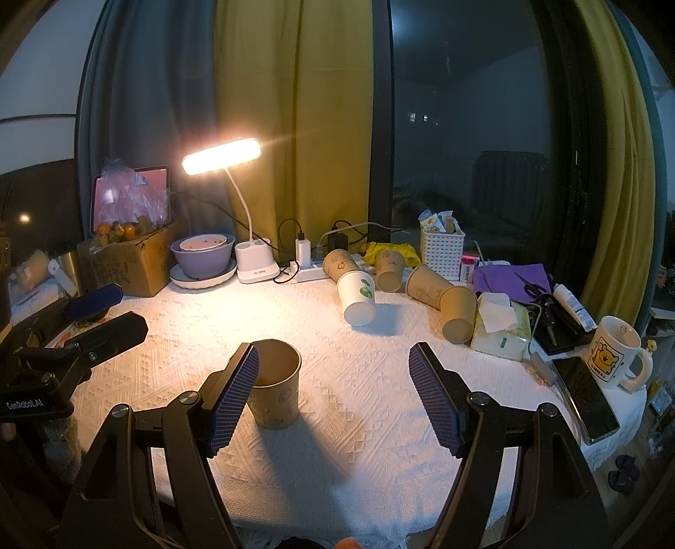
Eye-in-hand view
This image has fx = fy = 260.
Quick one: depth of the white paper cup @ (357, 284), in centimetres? About 44.1 cm from the camera.
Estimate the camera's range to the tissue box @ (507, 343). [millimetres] It's about 311 mm away.
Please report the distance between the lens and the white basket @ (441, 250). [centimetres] 56.0 cm or so.
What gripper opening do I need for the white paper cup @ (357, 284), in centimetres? Close to 5.5 cm.
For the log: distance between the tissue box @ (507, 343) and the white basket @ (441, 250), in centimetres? Estimated: 29.5 cm.
